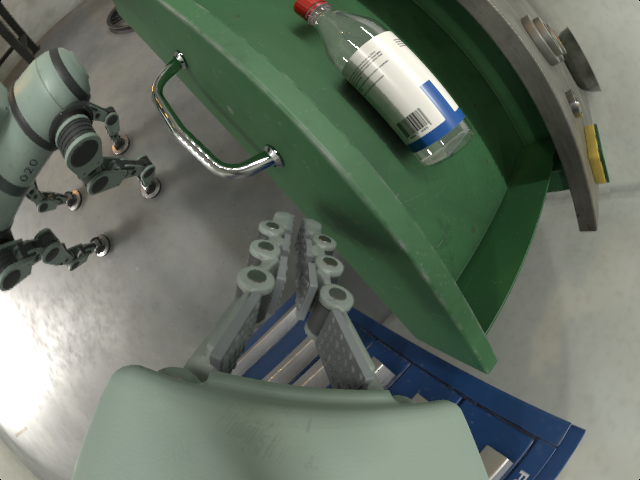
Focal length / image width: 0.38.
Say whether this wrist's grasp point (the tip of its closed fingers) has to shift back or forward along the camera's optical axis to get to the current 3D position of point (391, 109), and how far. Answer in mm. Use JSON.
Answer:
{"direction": "forward", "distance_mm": 57}

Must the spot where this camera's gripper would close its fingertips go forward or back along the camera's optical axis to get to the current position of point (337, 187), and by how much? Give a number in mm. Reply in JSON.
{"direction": "back", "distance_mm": 19}

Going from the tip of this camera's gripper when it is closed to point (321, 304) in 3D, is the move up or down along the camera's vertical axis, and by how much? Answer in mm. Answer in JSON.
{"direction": "down", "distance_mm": 24}

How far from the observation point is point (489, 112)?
1.039ft

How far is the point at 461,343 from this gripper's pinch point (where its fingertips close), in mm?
151

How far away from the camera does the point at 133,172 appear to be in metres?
0.570

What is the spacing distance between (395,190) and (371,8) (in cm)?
31.7

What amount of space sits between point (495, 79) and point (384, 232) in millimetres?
472

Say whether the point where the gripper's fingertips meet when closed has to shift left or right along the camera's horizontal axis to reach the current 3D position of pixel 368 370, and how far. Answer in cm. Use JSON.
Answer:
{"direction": "right", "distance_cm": 3.1}

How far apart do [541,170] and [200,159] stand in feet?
1.542

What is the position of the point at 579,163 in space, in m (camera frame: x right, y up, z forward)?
(0.357, 0.105, 0.178)

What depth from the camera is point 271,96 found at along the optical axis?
0.344 feet

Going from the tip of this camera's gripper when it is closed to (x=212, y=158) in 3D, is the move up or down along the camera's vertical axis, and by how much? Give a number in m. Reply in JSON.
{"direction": "up", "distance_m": 0.057}

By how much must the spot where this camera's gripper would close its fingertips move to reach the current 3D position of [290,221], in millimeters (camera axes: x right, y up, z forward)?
(-2, 13, -1)

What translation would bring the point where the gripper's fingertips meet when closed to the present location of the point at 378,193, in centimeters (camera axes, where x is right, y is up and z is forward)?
(4.6, 2.6, -2.9)

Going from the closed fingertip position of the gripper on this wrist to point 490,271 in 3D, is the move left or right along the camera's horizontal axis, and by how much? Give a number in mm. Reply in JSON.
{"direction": "right", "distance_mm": 224}

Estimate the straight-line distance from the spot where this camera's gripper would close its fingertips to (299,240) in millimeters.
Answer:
4

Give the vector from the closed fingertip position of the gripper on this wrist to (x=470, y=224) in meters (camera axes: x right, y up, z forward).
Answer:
(0.224, 0.023, 0.138)

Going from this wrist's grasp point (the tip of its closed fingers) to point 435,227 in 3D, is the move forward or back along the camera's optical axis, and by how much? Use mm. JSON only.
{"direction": "forward", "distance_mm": 118}

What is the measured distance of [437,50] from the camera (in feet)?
0.938
